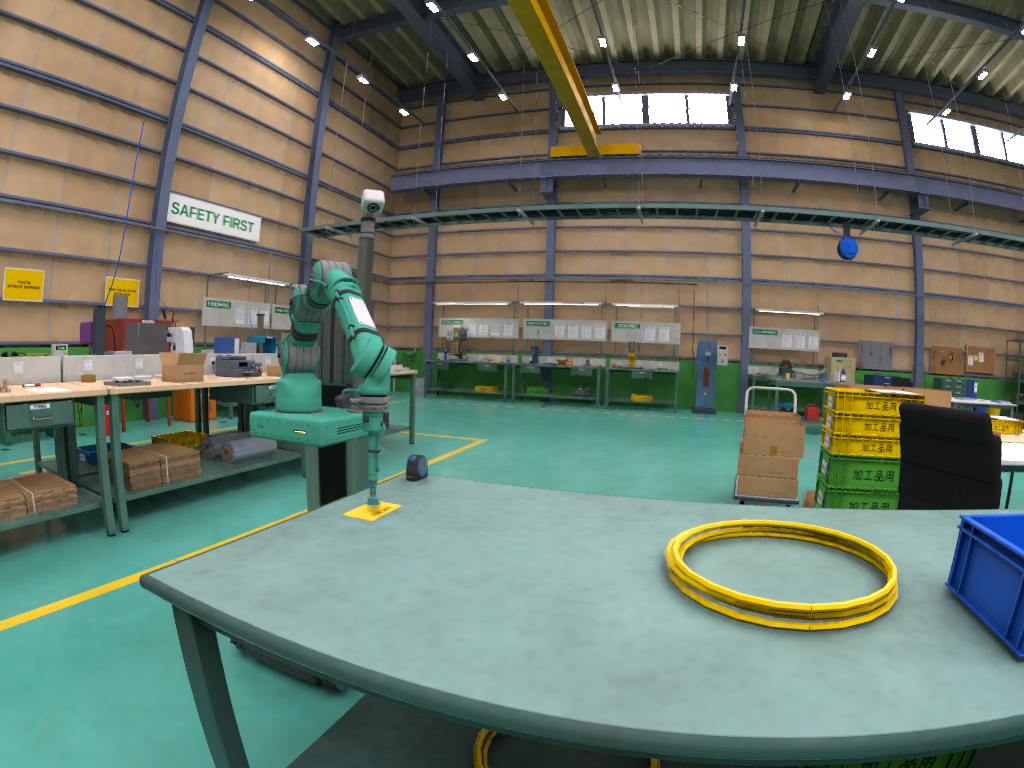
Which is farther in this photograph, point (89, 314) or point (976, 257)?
point (976, 257)

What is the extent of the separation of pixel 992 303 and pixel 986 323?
1.659 feet

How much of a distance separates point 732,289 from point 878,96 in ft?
21.06

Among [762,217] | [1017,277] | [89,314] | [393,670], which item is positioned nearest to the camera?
[393,670]

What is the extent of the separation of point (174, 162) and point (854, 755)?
8.79 meters

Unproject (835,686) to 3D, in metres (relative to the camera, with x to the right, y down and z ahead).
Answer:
(0.362, 0.339, 0.438)

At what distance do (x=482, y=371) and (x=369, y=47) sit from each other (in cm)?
841.8

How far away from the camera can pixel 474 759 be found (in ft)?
3.03

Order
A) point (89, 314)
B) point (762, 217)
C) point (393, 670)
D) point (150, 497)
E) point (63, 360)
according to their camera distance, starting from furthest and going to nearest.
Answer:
1. point (762, 217)
2. point (89, 314)
3. point (150, 497)
4. point (63, 360)
5. point (393, 670)

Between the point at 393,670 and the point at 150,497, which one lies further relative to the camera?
the point at 150,497

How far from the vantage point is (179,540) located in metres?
2.44

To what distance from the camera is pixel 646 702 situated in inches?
18.11

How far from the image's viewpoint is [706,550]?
0.90 m

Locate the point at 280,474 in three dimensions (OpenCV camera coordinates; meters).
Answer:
(-1.980, 0.774, 4.132)

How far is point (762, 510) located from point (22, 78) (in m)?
8.28

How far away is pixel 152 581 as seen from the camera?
62.0 centimetres

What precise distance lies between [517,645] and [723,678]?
0.816 feet

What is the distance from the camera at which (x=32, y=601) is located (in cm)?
143.4

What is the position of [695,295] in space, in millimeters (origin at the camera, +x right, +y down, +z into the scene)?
(4018, -1938, 10868)

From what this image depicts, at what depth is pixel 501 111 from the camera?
11991 millimetres

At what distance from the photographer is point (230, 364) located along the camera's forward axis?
357.1 centimetres

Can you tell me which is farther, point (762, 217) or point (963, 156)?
point (963, 156)

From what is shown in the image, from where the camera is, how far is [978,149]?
27.120 feet
